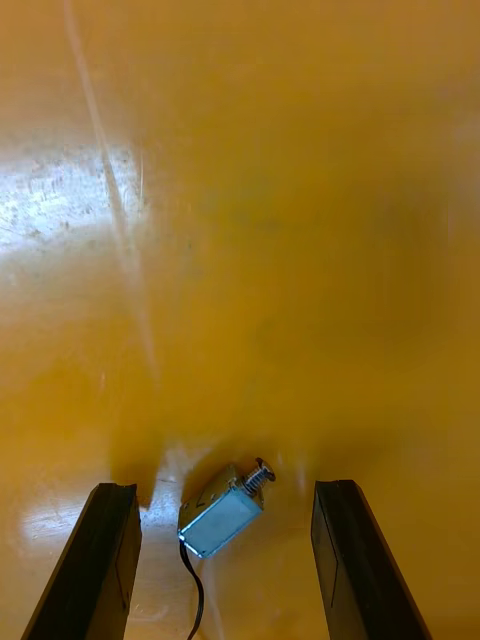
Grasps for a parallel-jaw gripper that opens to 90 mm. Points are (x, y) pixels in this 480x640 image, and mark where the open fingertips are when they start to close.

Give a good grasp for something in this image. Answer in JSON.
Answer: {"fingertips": [[183, 452], [266, 539]]}

